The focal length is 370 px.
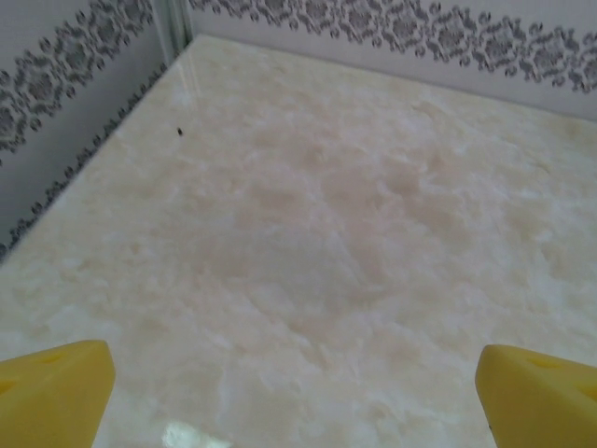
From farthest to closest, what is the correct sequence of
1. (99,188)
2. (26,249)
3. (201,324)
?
(99,188), (26,249), (201,324)

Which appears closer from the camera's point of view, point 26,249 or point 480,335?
point 480,335

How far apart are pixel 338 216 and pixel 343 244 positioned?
0.110 ft

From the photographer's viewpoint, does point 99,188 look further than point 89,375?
Yes

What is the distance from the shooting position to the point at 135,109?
0.458m

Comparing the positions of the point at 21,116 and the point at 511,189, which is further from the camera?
the point at 511,189

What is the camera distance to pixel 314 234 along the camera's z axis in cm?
37.3

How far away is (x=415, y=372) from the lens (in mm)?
306

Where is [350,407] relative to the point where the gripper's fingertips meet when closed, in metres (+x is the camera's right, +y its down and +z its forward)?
(0.045, 0.109, 0.197)

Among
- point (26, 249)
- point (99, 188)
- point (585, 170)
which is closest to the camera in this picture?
point (26, 249)

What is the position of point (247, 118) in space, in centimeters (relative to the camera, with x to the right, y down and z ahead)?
(-5.6, -13.6, 45.7)

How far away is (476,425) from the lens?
11.27 inches

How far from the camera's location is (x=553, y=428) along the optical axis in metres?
0.068

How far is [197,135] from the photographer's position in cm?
43.9

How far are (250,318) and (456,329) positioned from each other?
0.185 meters

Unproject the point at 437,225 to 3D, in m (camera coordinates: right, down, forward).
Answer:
(0.151, -0.002, 0.383)

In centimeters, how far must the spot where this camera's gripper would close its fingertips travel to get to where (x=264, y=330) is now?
23.6

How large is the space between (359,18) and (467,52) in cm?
14.3

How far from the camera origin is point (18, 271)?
0.343 meters

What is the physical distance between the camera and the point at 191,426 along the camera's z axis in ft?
0.918

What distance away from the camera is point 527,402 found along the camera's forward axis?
7.5cm

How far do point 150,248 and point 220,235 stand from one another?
0.069 metres

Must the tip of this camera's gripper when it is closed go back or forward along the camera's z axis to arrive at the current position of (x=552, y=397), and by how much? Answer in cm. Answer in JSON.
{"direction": "back", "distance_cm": 2.6}

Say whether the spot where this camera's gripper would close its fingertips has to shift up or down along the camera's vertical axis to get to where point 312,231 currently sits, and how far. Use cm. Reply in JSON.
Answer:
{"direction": "up", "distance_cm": 2.9}

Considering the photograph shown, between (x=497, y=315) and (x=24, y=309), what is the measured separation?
1.405 feet

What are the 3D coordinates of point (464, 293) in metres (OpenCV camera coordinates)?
(0.163, 0.063, 0.346)

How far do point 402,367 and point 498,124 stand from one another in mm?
341
